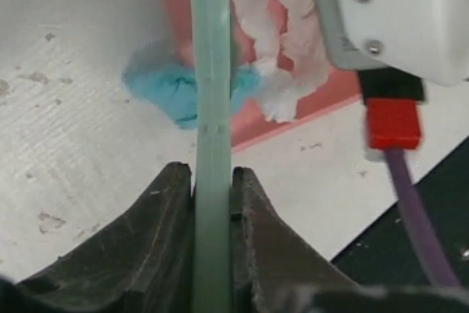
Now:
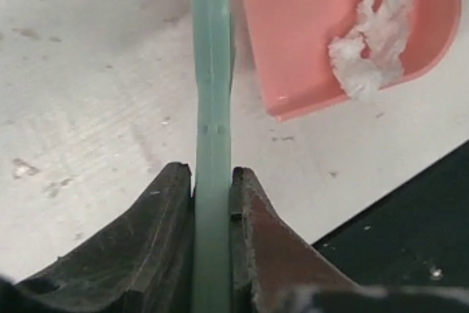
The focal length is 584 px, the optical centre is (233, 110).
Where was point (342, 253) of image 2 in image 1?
[373, 249]
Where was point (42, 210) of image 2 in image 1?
hidden
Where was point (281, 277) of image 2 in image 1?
on the gripper
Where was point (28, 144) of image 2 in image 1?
[51, 195]
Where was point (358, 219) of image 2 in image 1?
[388, 213]
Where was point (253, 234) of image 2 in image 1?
on the gripper
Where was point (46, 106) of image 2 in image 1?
[65, 153]
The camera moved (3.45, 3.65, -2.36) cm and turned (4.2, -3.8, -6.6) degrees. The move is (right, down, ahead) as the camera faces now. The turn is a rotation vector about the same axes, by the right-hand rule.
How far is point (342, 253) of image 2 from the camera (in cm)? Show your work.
In image 1: (373, 249)
Lens distortion: small
Corrected for the turn = (373, 249) rotated by (-4.2, 3.8, 6.6) degrees = (398, 316)
Parallax in y = 316 - 253 = 63 px
Pixels from centre = 316 - 110 = 206 px
Depth = (focal length × move down - pixels from centre × move ahead) / parallax = (584 × 3.65 - 206 × (-2.36)) / 63 = (2131.6 - (-486.16)) / 63 = 2617.76 / 63 = 41.6 cm
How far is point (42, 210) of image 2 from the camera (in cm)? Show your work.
In image 1: hidden, so can't triangulate
Depth by eye ≈ 33.1 cm
